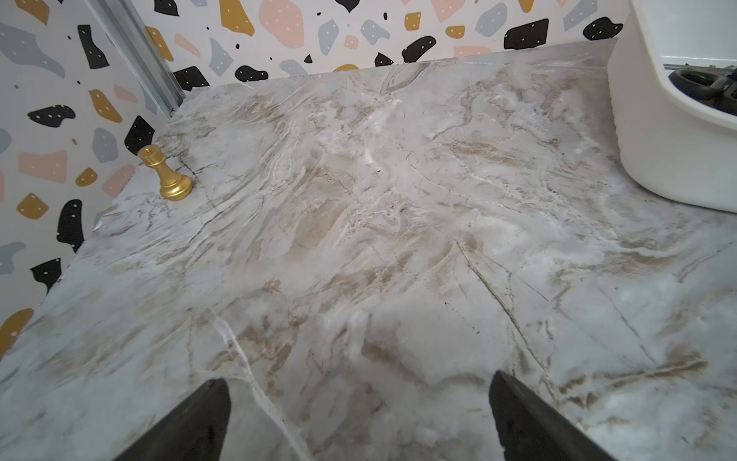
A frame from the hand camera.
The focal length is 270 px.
Prompt: Now determine: the point at (619,162) or the point at (481,249), which is farther from the camera? Answer in JSON.
Response: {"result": "point at (619,162)"}

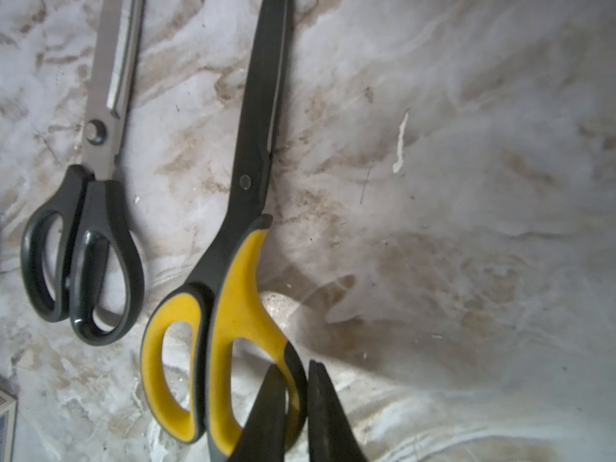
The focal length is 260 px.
Prompt: Now determine: the point at (82,410) or the point at (593,32), which is farther from the camera? Answer in JSON.
Response: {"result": "point at (82,410)"}

